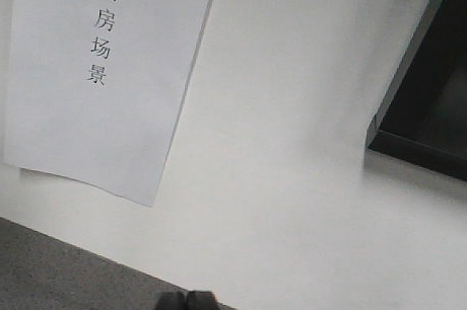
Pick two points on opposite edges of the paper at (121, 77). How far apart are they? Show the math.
True span ≈ 20.8 cm
Endpoints: (10, 48), (183, 94)
Apparent span = √((183 − 10)² + (94 − 48)²) = 179 px
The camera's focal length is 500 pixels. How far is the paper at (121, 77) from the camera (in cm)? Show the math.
Distance from the camera = focal length × true span ÷ apparent span = 500 × 20.8 ÷ 179 = 58.1 cm
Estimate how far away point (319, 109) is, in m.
0.535
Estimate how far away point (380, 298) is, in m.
0.620
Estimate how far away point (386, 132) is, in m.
0.467
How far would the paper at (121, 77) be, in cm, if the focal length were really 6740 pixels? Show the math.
Distance from the camera = focal length × true span ÷ apparent span = 6740 × 20.8 ÷ 179 = 783.2 cm
